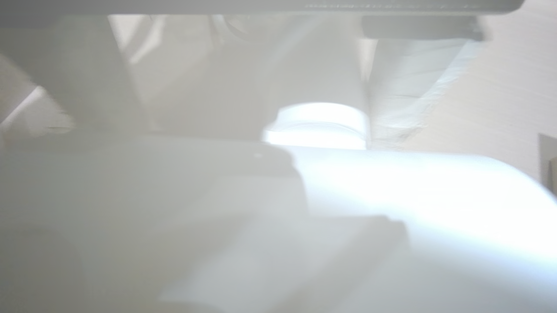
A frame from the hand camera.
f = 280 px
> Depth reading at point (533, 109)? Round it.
43 cm.
